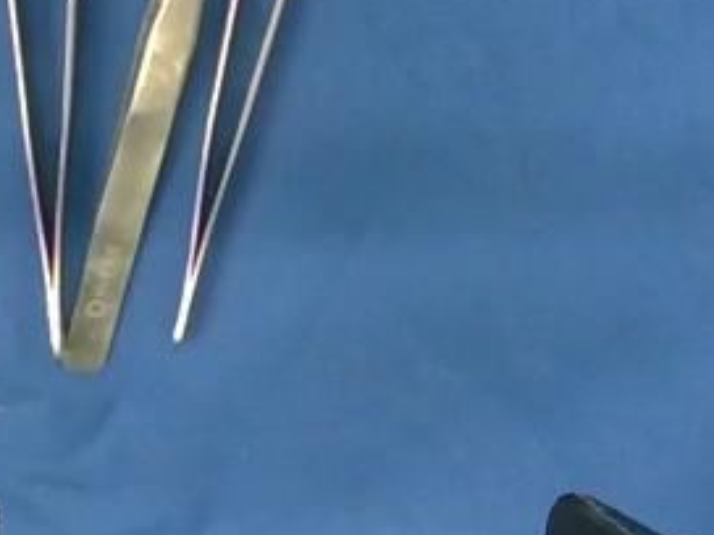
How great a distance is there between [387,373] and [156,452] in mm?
59

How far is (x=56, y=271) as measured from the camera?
0.222m

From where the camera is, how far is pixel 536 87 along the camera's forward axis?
0.216 m

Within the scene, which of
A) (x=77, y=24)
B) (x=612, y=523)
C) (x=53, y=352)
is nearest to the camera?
(x=612, y=523)

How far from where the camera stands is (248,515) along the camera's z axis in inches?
9.98

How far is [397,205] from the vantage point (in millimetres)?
223

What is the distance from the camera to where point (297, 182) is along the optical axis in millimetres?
220

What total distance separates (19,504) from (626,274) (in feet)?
0.511

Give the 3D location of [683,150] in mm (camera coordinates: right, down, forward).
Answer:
(67, -23, 222)

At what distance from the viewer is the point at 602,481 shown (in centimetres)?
25.2

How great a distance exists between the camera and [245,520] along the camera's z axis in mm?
254

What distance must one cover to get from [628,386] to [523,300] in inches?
1.34

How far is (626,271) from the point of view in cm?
23.1

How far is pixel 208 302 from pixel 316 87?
5.2 cm

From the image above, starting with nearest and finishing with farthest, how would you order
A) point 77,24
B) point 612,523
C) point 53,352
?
point 612,523 → point 77,24 → point 53,352

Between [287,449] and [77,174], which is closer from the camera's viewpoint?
[77,174]

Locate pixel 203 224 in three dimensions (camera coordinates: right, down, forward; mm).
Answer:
(-33, -9, 221)

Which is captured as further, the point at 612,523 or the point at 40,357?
the point at 40,357

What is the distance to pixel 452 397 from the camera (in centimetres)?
24.2

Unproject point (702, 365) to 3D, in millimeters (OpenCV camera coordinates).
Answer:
(78, 23, 240)

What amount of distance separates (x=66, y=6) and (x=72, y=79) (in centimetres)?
1.4

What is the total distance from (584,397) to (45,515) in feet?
0.445

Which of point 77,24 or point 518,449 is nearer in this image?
point 77,24
